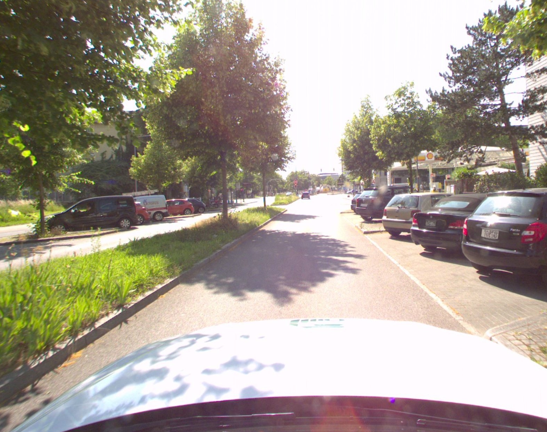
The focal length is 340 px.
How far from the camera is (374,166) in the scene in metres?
23.4

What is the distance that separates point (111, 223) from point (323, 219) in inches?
422

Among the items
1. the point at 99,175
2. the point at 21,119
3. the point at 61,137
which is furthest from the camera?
the point at 99,175

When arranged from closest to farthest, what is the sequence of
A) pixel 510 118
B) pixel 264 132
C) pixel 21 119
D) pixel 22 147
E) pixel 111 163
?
pixel 21 119 → pixel 22 147 → pixel 264 132 → pixel 510 118 → pixel 111 163

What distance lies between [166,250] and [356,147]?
17.7m

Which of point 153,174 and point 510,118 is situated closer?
point 510,118

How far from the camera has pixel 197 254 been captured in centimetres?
771

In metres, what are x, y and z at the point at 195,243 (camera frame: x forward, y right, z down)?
(9.70, -2.07, 0.73)

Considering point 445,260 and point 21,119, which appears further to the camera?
point 445,260

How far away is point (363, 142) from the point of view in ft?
75.0

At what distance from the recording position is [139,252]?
27.2 feet

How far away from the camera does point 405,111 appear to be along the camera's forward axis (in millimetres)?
13399

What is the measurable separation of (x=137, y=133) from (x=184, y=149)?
29.2ft

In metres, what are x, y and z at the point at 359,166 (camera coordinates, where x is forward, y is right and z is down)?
(24.17, 6.39, -3.64)

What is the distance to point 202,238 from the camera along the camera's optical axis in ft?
33.4

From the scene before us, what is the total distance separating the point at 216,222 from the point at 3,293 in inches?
384

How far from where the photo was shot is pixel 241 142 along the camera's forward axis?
13.3m

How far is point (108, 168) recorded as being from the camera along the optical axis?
46867 mm

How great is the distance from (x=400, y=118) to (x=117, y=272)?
479 inches

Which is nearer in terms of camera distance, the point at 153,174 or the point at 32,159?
the point at 32,159

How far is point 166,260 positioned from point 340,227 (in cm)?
879

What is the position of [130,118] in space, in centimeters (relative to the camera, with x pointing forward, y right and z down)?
(437, -175, -120)

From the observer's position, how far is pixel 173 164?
2579 centimetres
